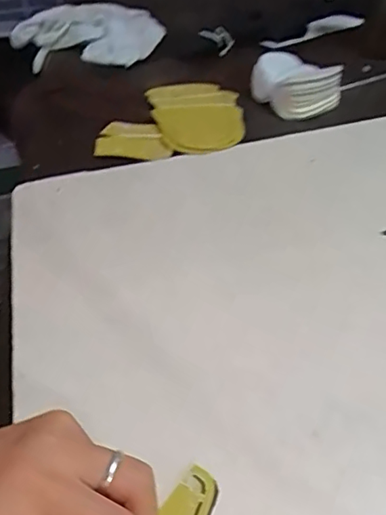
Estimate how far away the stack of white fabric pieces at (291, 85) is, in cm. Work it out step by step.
Edges: (250, 84), (341, 84)
Real span ≈ 11.3 cm
Apparent span = 341 − 250 = 91 px
Focal length ≈ 540 px
Depth = focal length × real span / apparent span = 540 × 11.3 / 91 = 67.1 cm
